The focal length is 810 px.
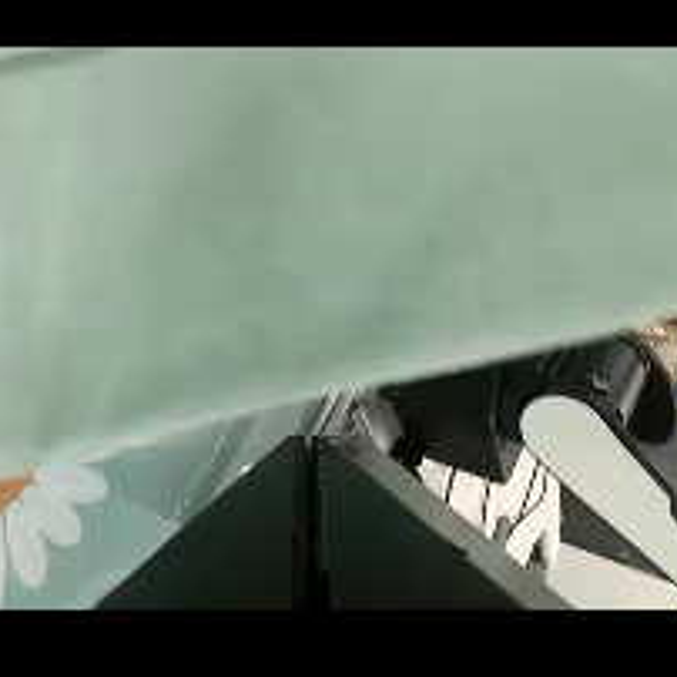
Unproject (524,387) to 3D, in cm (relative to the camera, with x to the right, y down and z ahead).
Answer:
(10.9, 2.8, 47.4)

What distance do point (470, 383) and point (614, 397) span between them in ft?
0.271

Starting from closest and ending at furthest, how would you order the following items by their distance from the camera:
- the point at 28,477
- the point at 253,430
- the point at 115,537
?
the point at 28,477
the point at 115,537
the point at 253,430

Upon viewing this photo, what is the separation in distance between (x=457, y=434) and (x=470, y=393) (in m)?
0.035

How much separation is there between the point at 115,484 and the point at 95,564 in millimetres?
35

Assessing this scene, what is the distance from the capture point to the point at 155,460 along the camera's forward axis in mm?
353

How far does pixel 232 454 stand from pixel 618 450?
0.215 meters

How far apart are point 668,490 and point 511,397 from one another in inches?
3.93

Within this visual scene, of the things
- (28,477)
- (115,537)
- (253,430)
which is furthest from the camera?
(253,430)

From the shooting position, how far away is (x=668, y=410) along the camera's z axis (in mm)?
465

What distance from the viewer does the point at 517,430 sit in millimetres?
487

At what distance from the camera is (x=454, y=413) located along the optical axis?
0.504 m

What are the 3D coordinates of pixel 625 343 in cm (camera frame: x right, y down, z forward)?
(16.6, 0.3, 47.1)

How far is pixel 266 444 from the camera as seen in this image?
43.5 centimetres

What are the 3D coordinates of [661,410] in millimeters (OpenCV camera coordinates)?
(185, 41, 466)

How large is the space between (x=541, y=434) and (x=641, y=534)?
8.5 cm

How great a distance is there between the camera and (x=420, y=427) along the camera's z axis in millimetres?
530

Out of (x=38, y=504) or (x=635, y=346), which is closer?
(x=38, y=504)

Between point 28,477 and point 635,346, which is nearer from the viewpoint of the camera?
point 28,477

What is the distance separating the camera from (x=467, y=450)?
1.695 feet

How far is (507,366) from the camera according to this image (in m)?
0.482

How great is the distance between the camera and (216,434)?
15.35 inches
